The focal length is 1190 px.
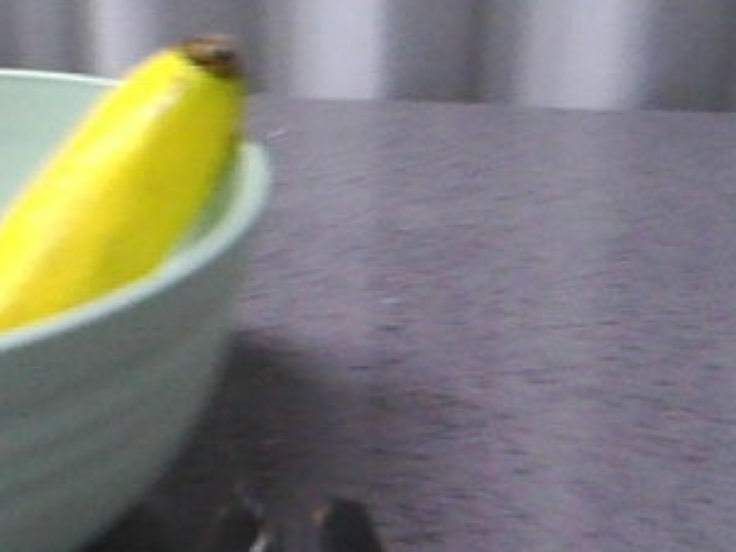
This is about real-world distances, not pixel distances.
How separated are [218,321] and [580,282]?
0.747 ft

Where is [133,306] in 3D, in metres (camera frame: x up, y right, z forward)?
(-0.006, -0.043, 0.217)

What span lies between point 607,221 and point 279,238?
137 millimetres

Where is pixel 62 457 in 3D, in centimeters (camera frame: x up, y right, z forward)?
(-3.5, -5.8, 22.3)

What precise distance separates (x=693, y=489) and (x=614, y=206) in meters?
0.211

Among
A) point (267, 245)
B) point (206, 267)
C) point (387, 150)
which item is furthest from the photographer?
point (387, 150)

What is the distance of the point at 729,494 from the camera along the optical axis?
0.332m

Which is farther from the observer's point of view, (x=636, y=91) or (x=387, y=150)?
(x=636, y=91)

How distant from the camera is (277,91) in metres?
0.714

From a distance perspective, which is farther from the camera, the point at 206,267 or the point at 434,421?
the point at 434,421

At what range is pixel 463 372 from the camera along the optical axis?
389mm

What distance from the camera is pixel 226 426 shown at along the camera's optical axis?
0.356 meters

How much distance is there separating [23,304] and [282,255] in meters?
0.191

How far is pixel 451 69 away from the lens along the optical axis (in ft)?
2.245

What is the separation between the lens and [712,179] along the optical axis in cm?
55.5

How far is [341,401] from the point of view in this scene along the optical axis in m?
0.371

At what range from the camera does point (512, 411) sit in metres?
0.368

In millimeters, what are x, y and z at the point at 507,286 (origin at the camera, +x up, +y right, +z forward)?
(-4, 51, 449)

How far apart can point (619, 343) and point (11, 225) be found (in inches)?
8.32

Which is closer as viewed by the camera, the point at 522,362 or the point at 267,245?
the point at 522,362

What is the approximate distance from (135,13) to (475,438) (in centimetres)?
42.5

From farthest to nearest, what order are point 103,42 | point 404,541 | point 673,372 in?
point 103,42 > point 673,372 > point 404,541

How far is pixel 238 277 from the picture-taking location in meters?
0.261
